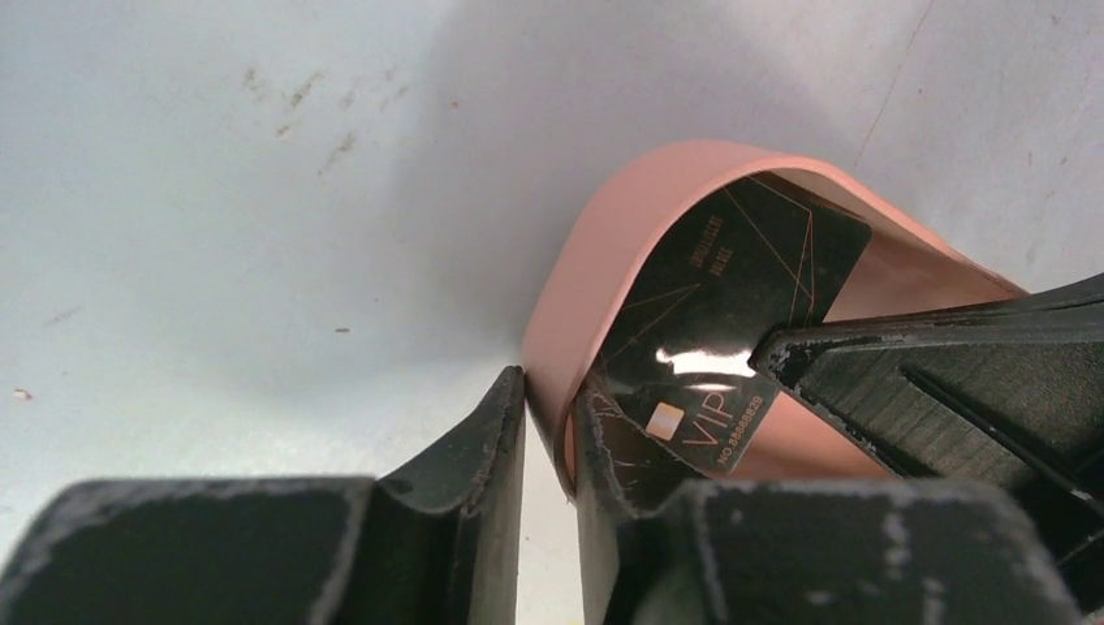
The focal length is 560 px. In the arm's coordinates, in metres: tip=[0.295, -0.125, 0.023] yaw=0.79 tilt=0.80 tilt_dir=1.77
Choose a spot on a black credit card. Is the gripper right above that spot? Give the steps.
Black credit card: at (736, 293)
Where the gripper would land: (523, 365)
Offset right in the image ~ 0.053 m
Offset up in the image ~ 0.020 m
Image right, in the arm's axes = (cos(yaw), sin(yaw)) = (cos(0.79), sin(0.79)) = (0.704, 0.710)
Image up, in the arm's axes = (-sin(yaw), cos(yaw)) = (-0.710, 0.704)
Move = offset right * image right + offset up * image up = 0.053 * (0.704, 0.710) + 0.020 * (-0.710, 0.704) = (0.023, 0.052) m
Target = tip + move = (0.295, -0.125) + (0.023, 0.052) = (0.318, -0.073) m
Distance to move = sqrt(0.023**2 + 0.052**2) = 0.057 m
Lined up (within 0.02 m)? 0.057 >= 0.02, so no
